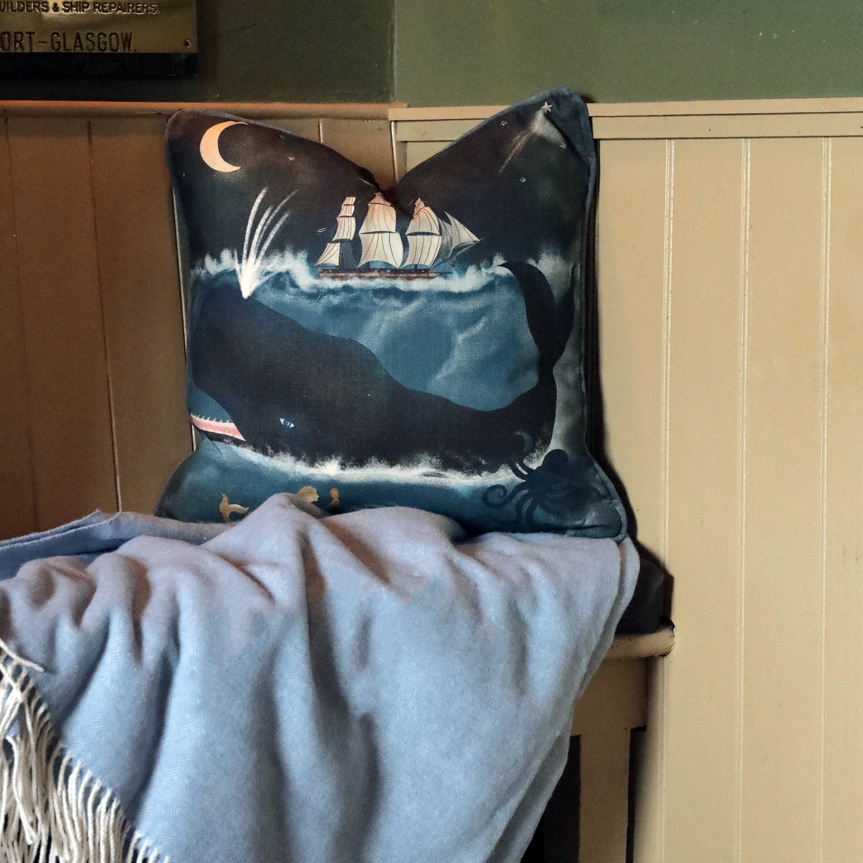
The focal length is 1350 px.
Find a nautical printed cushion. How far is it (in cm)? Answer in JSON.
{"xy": [390, 324], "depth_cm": 146.2}
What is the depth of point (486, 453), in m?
1.454
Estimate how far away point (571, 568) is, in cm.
136.5
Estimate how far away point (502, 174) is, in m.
1.485
